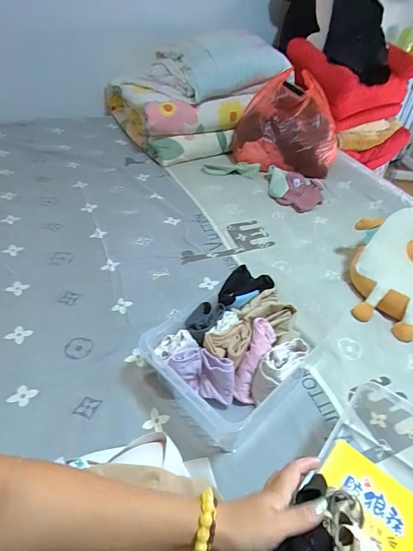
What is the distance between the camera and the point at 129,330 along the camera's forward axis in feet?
2.44

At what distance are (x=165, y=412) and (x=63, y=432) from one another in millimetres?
174

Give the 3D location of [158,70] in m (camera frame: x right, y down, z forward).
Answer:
(-0.184, -0.778, 1.321)

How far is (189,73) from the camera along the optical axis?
119.5 centimetres

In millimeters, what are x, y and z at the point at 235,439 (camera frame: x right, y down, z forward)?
(48, 275, 583)

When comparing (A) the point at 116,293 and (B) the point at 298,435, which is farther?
(A) the point at 116,293

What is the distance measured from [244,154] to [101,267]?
0.62m

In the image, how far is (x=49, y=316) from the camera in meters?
0.77

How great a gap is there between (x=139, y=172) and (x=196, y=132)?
24.4 cm

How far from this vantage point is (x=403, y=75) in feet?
4.53

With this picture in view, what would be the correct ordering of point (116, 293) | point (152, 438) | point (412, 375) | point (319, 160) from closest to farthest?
point (152, 438), point (412, 375), point (116, 293), point (319, 160)

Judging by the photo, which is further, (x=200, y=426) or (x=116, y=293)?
(x=116, y=293)

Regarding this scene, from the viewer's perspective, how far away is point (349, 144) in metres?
1.50

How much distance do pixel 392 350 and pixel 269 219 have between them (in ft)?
1.60

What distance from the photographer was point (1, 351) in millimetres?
689

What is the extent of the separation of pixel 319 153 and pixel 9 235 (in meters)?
0.98

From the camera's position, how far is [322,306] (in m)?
0.79

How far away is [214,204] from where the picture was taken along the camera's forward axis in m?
1.07

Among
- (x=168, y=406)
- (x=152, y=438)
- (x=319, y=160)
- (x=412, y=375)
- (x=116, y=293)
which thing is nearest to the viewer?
(x=152, y=438)

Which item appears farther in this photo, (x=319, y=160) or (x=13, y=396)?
(x=319, y=160)

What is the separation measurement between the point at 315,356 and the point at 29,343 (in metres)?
0.58

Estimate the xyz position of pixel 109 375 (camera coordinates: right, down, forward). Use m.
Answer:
(-0.186, 0.191, 0.667)

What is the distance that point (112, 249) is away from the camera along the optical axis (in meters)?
0.93
